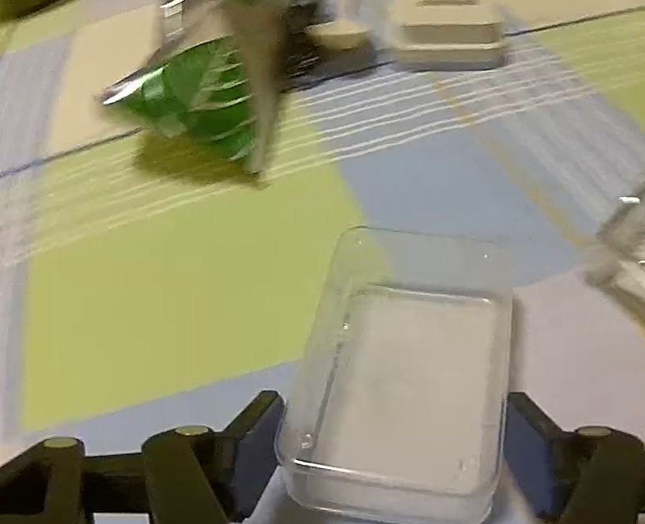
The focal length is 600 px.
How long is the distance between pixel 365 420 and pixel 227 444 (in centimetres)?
6.4

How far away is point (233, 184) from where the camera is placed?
0.866 feet

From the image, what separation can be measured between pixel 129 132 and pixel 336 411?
0.208 m

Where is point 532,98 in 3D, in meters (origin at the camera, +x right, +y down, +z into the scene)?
(0.102, -0.081, 0.279)

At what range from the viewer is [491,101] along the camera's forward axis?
0.920ft

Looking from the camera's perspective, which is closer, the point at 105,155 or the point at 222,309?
the point at 222,309

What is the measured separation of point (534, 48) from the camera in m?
0.311

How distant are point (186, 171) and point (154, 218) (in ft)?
0.103

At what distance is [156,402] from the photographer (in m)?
0.193

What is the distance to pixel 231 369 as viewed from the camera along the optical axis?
19.8 cm

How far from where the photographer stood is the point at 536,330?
7.45 inches

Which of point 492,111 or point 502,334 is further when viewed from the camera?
point 492,111

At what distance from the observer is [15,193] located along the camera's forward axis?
0.944 feet

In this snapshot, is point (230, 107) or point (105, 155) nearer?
point (230, 107)

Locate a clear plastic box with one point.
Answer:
(407, 383)

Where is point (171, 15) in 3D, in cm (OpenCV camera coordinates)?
(-8.7, -13.5, 31.0)

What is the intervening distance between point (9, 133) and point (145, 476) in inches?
12.22

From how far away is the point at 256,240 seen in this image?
0.237m
